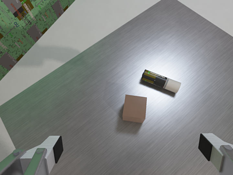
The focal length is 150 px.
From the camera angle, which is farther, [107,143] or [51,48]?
[51,48]

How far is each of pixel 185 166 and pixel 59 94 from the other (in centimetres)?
25.2

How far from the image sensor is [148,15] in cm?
36.7

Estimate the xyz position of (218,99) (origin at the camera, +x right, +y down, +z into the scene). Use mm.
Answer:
(186, 22, 275)

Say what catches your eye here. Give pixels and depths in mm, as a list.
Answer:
- battery [161, 81]: 274 mm
- cube [134, 108]: 239 mm

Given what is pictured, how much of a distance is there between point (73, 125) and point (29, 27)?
1.653ft

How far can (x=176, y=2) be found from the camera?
1.247ft

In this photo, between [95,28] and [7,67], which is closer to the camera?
[95,28]

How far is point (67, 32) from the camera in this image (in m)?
0.36

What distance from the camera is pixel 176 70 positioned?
303mm

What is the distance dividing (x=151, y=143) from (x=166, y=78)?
0.387 feet

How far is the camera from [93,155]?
9.75 inches

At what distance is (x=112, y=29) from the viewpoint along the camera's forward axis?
356mm

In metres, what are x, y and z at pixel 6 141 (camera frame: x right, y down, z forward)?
(-0.192, 0.094, 0.264)

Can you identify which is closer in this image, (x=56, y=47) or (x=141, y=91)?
(x=141, y=91)

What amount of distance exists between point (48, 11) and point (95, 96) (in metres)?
0.53

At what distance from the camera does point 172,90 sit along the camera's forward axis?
0.27 m

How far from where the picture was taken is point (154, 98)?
0.926ft
